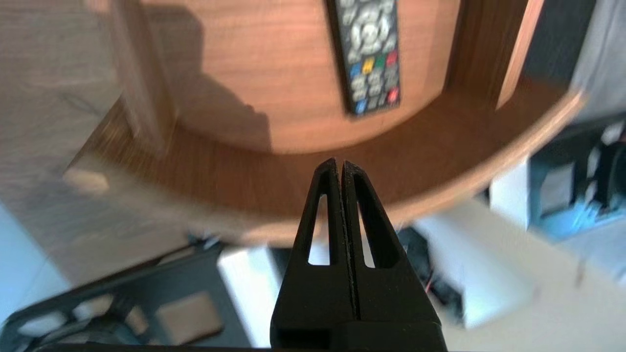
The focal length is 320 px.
Now find how far the spot at <130, 143> is from the spot at <52, 254>. (in centimeters) Just the number. -> 87.2
Work out how far the spot at <280, 43> is from the camera's viewpoint. (in centimeters) Just the number. -> 24.9
depth of the spot at <429, 102>
(in centimeters) Just the number. -> 30.6
From where the camera stands, is the spot at <6, 234> or the spot at <130, 143> closer? -> spot at <130, 143>
Depth check: which is nearer the camera, the spot at <52, 254> or the spot at <118, 63>? -> spot at <118, 63>
I need to know: is the spot at <102, 217> over 110 cm from the camera? Yes or no? -> no
How far is it from the spot at <280, 43> over to the spot at <118, 63>? (in centimeters) Just the number. -> 12.0
Can you estimate how far the spot at <102, 217> is from the spot at <429, 102>? (in centimeters) Just the number. -> 83.1
